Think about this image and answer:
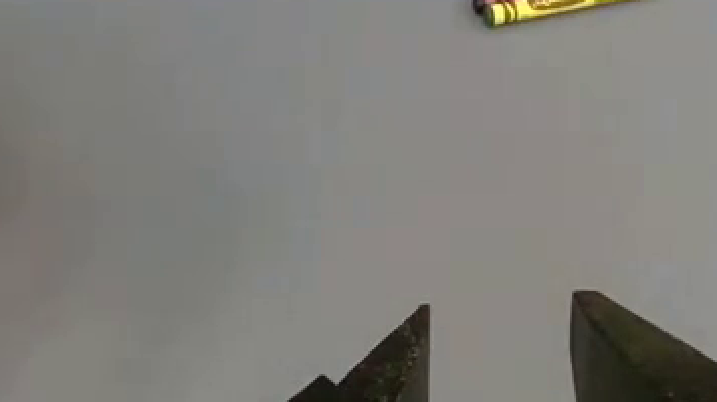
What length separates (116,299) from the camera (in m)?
0.232

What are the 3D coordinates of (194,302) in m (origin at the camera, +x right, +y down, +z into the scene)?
(-0.055, 0.035, 0.231)

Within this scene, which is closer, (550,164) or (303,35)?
(550,164)

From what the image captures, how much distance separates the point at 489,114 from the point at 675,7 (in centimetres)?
10.8

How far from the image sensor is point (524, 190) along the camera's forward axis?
246 mm

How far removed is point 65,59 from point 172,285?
0.374ft

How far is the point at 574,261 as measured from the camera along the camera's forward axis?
0.232 m

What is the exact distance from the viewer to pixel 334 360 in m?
0.220

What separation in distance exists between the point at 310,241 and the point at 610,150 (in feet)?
0.405

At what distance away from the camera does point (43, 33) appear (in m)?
0.288

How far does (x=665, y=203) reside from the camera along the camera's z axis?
0.241 meters

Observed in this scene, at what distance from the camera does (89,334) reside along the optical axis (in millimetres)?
227

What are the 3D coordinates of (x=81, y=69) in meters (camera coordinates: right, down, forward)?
(-0.112, -0.053, 0.279)

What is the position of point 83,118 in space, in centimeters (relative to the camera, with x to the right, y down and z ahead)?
(-10.7, -3.2, 26.8)

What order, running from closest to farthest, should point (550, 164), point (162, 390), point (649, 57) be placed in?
point (162, 390) < point (550, 164) < point (649, 57)

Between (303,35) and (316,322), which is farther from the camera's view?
(303,35)

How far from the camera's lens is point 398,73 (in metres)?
0.273

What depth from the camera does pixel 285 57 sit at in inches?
10.97

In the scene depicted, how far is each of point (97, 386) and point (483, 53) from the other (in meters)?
0.193

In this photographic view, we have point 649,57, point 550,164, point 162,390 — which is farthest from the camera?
point 649,57

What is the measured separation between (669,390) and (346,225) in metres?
0.180

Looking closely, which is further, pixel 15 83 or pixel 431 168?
pixel 15 83

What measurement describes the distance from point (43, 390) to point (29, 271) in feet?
0.142
